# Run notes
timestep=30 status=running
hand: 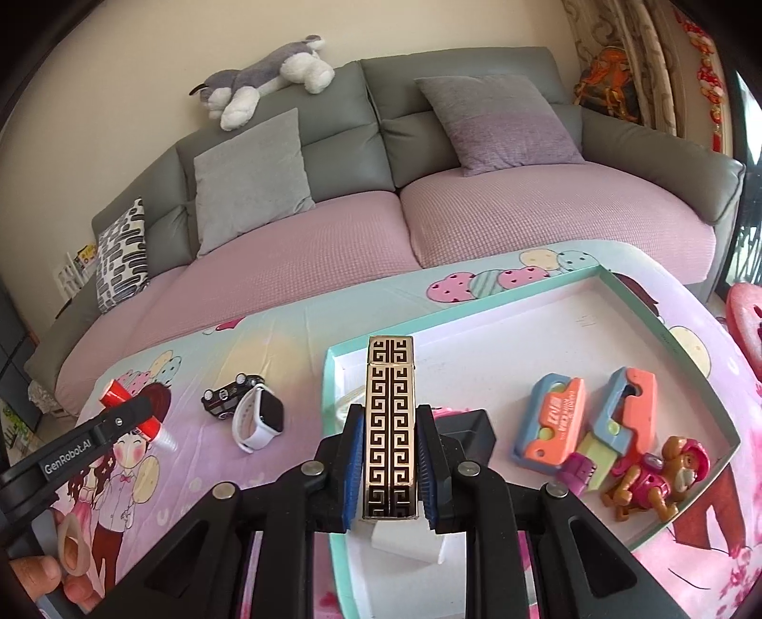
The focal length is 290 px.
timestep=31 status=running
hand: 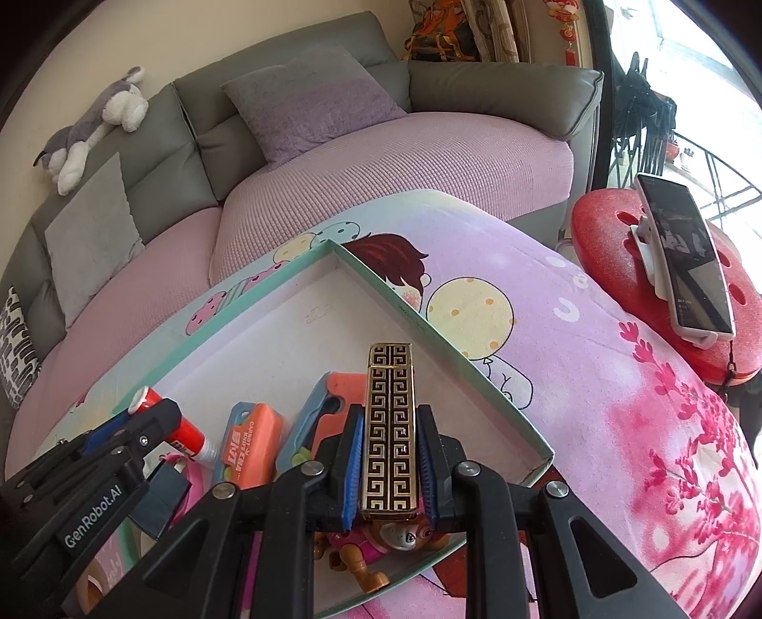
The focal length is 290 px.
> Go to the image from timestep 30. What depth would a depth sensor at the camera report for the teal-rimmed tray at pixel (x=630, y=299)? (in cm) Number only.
20.7
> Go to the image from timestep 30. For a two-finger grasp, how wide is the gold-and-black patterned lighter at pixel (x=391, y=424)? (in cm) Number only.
1.8
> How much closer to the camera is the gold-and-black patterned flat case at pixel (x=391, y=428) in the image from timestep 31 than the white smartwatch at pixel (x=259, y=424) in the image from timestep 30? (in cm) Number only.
12.3
